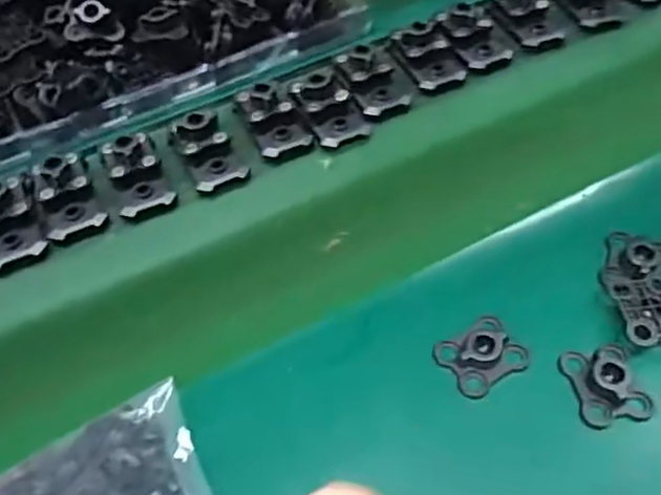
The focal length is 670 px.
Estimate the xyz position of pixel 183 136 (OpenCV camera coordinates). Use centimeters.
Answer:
(-14.6, -10.9, 66.3)

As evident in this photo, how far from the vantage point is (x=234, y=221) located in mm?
610

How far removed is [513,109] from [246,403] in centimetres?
39.3

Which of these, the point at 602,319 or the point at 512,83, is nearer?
the point at 602,319

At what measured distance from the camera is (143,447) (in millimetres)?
457

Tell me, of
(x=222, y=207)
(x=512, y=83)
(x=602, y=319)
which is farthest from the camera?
(x=512, y=83)

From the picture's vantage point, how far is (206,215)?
618 mm

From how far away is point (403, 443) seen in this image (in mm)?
559

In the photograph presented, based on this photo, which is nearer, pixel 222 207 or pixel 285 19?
pixel 222 207

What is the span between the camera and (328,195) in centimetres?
62.4

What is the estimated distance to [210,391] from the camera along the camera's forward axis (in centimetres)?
55.1

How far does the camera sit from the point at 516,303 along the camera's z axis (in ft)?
1.814

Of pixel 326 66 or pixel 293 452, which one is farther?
pixel 326 66

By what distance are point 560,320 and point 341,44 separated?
392 millimetres

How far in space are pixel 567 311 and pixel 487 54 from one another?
0.322 meters

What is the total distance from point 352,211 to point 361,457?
8.47 inches

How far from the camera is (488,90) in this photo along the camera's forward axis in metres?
0.705

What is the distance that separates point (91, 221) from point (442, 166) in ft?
1.077

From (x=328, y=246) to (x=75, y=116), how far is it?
1.021 feet

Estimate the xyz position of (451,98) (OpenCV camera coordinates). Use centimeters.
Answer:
(12.6, -15.6, 70.0)

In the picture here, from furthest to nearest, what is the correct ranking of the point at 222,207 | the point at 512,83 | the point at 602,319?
the point at 512,83, the point at 222,207, the point at 602,319

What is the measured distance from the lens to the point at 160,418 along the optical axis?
474mm

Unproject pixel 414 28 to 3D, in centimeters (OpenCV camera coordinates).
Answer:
(9.1, -23.6, 72.3)
